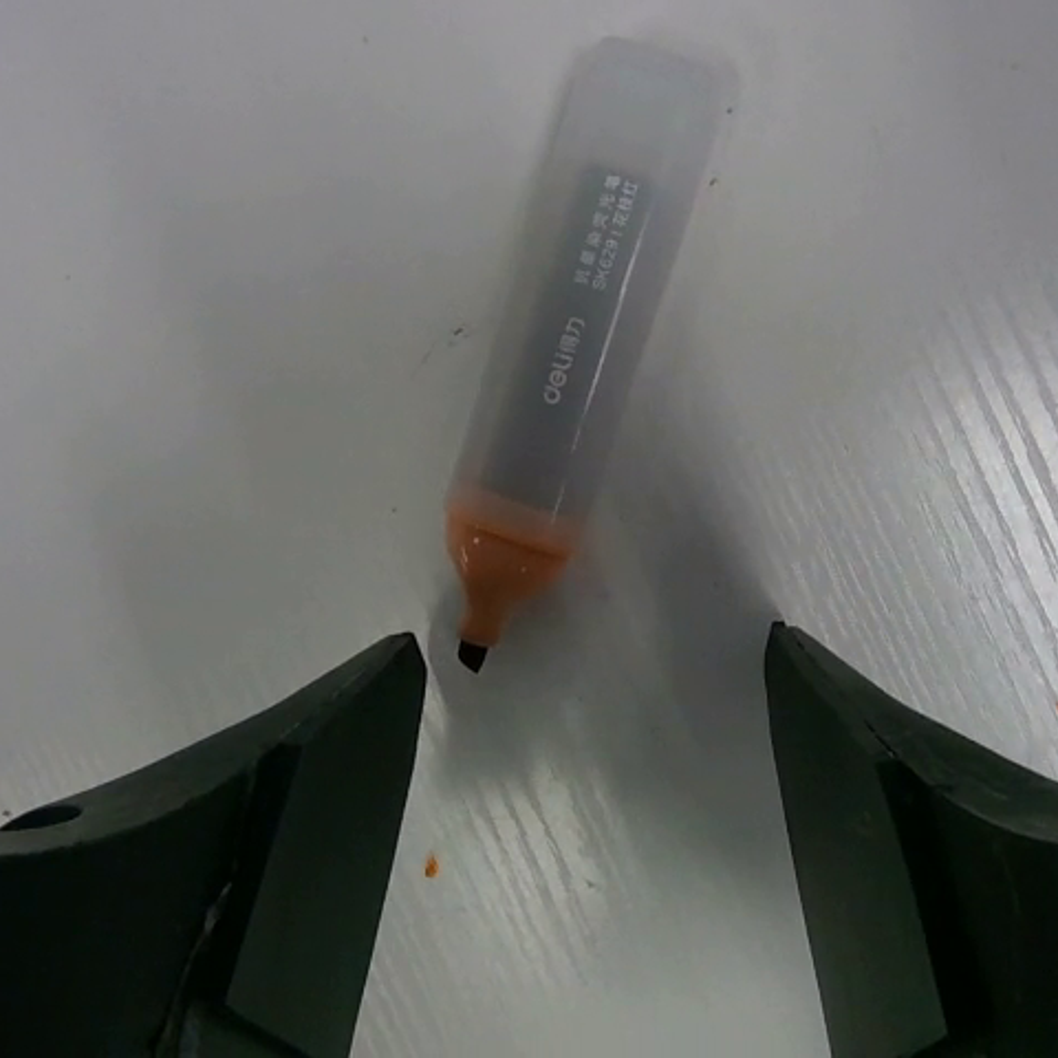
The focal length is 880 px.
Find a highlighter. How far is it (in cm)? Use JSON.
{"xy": [642, 111], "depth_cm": 14.1}
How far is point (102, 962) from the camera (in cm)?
6.0
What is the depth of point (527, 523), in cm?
14.7
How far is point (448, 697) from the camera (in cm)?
15.9
